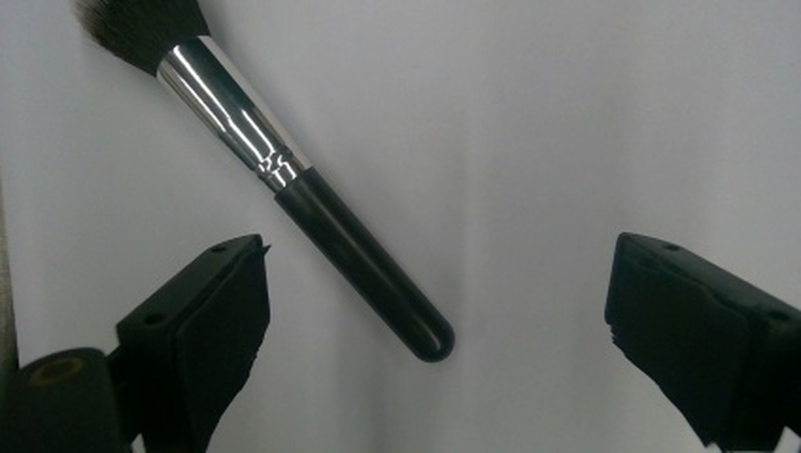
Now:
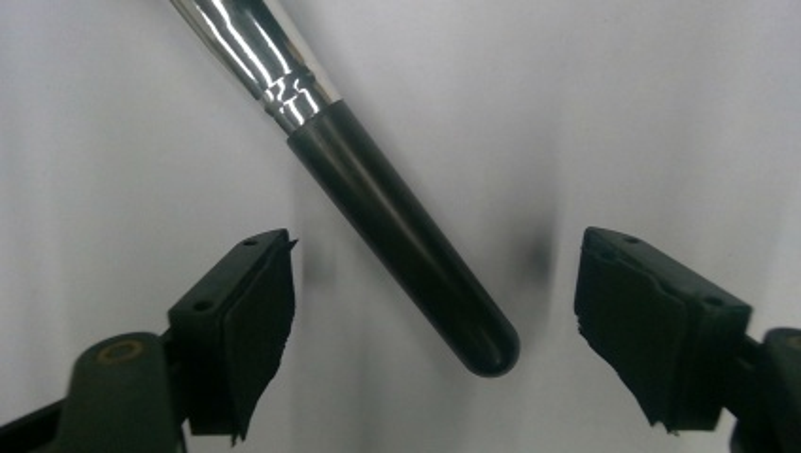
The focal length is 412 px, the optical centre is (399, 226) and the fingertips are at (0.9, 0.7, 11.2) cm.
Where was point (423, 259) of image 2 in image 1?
[377, 276]
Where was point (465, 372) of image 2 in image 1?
[418, 364]
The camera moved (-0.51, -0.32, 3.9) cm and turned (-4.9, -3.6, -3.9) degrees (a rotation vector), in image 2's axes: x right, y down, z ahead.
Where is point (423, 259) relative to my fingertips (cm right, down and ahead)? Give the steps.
In image 1: (377, 276)
Lens distortion: small
Without the rotation = (377, 276) rotated by (4.9, 3.6, 3.9) degrees = (401, 240)
Parallax in x = 401 − 423 = -22 px
Pixels from centre = 401 − 399 = 2 px
Depth = (focal length × move right − pixels from centre × move ahead) ÷ parallax = (412 × (-0.51) − 2 × 3.9) ÷ (-22) = (-210.12 − 7.8) ÷ (-22) = -217.92 ÷ (-22) = 9.9 cm
Right of the camera = (x − centre x) × depth ÷ focal length = (423 − 399) × 9.9 ÷ 412 = 0.6 cm
Down from the camera = (y − centre y) × depth ÷ focal length = (259 − 226) × 9.9 ÷ 412 = 0.8 cm
From the fingertips = (right, down, depth) − fingertips = (0.6, 0.8, 9.9) − (0.9, 0.7, 11.2) = (-0.3, 0.1, -1.3) cm
Between the fingers? yes
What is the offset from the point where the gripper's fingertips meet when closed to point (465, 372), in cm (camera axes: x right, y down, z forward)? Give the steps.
In image 1: (418, 364)
Lens distortion: small
Without the rotation = (418, 364) rotated by (4.9, 3.6, 3.9) degrees = (435, 328)
Parallax in y = 328 − 372 = -44 px
Pixels from centre = 328 − 226 = 102 px
Depth = (focal length × move down − pixels from centre × move ahead) ÷ parallax = (412 × (-0.32) − 102 × 3.9) ÷ (-44) = (-131.84 − 397.8) ÷ (-44) = -529.64 ÷ (-44) = 12.0 cm
Right of the camera = (x − centre x) × depth ÷ focal length = (465 − 399) × 12.0 ÷ 412 = 1.9 cm
Down from the camera = (y − centre y) × depth ÷ focal length = (372 − 226) × 12.0 ÷ 412 = 4.3 cm
From the fingertips = (right, down, depth) − fingertips = (1.9, 4.3, 12.0) − (0.9, 0.7, 11.2) = (1.0, 3.6, 0.8) cm
Between the fingers? no
